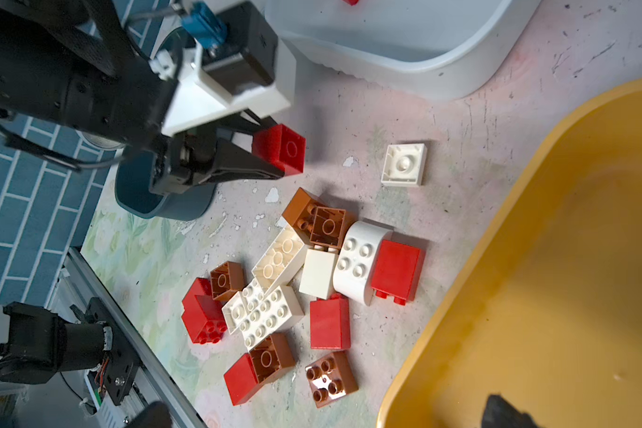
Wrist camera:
Operator: In the left-right direction, how far is the yellow tub near column 599, row 317 from the fingers?
Robot: 16.3 cm right
Operator: How far does the white tub near column 430, row 32 sit from the gripper fingertips?
Robot: 30.5 cm
Operator: Distance the end effector must still advance to come level with the yellow tub near column 599, row 317?
Robot: 8.0 cm
